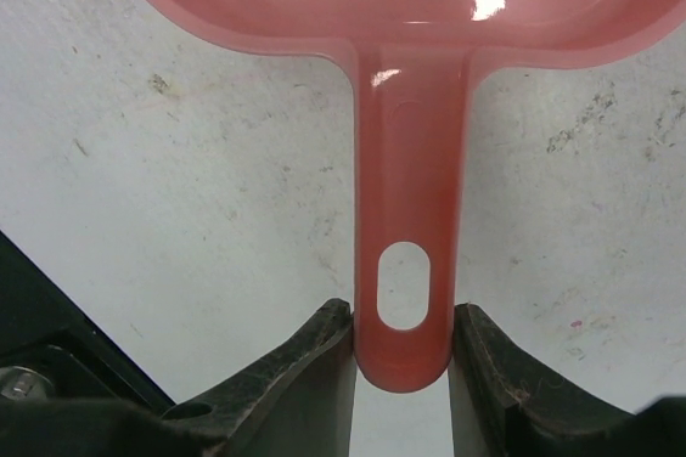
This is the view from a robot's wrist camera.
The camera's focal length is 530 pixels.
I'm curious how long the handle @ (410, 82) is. I make the handle @ (410, 82) about 82 mm.
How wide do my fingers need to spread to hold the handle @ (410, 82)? Around 24 mm across.
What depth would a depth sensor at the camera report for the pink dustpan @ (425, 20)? About 132 mm from the camera.
